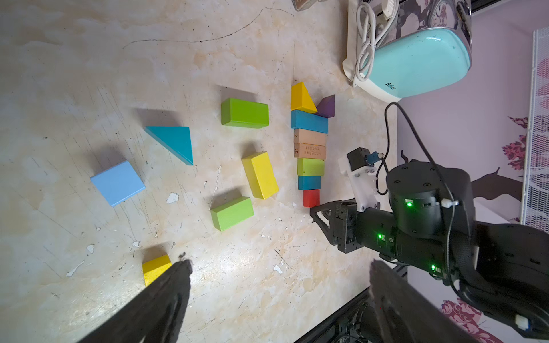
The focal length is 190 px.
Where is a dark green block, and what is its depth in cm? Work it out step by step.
Position in the image: (243, 113)
Edges: (221, 111), (268, 115)
Apparent span = √((268 - 221)² + (115 - 111)²) = 47 px
Actual span ≈ 6.6 cm
Distance from the camera = focal length · actual span / apparent span = 190 · 6.6 / 47 = 26.7 cm
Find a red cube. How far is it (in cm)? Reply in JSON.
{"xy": [311, 194], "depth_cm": 35.9}
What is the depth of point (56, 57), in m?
0.172
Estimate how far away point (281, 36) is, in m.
0.337
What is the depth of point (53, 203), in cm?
17.1
